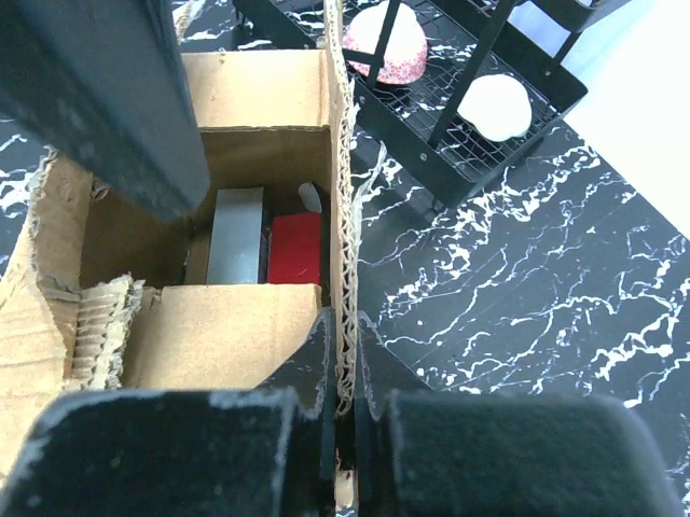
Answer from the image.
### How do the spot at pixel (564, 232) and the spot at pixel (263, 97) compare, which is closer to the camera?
The spot at pixel (263, 97)

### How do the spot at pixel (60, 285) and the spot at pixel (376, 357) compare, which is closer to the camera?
The spot at pixel (376, 357)

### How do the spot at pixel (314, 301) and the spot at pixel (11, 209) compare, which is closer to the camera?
The spot at pixel (314, 301)

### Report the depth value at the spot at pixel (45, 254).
14.5 centimeters

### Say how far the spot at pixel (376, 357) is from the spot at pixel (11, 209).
42.3 centimeters

